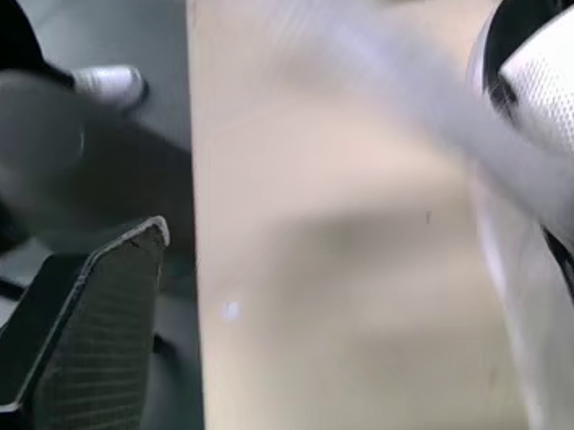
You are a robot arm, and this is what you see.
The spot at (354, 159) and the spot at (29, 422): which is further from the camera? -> The spot at (354, 159) is more distant.
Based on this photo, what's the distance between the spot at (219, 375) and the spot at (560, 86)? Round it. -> The distance is about 10 centimetres.
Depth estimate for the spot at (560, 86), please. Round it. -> The camera is 12 centimetres from the spot at (560, 86).
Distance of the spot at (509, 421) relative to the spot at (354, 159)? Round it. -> ~8 centimetres
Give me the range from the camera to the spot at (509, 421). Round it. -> Roughly 14 centimetres.
